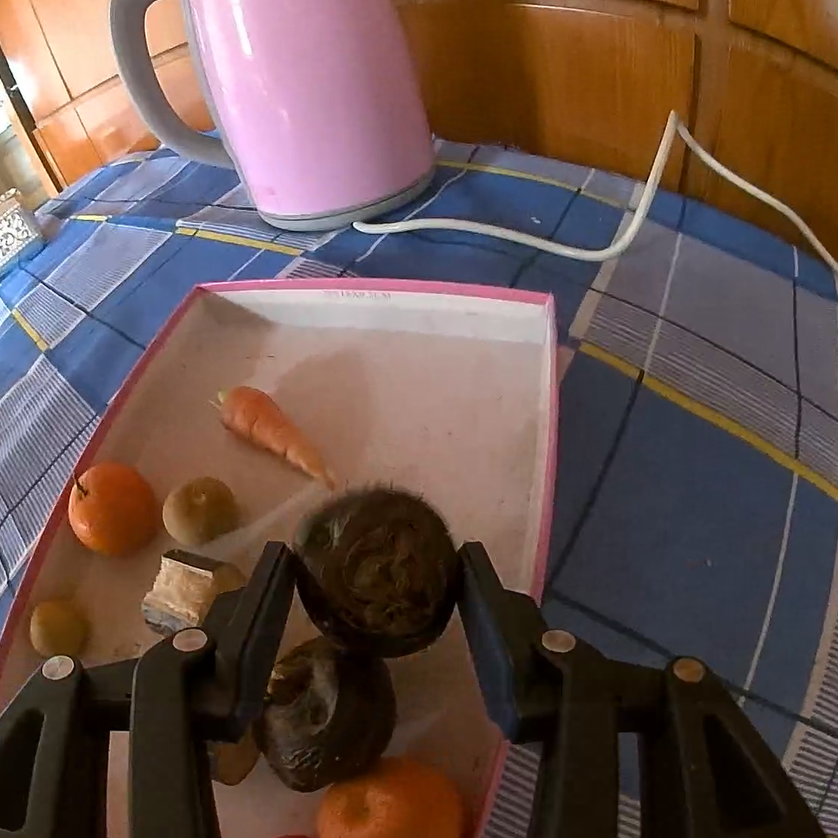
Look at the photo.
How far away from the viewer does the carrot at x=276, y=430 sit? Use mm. 179 mm
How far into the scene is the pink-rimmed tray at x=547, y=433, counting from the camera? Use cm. 14.3 cm
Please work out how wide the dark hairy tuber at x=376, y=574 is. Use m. 0.039 m
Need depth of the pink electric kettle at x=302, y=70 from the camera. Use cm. 20.2 cm
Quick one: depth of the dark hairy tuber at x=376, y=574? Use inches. 4.0 in
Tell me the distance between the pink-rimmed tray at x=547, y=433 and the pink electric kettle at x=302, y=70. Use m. 0.239 m
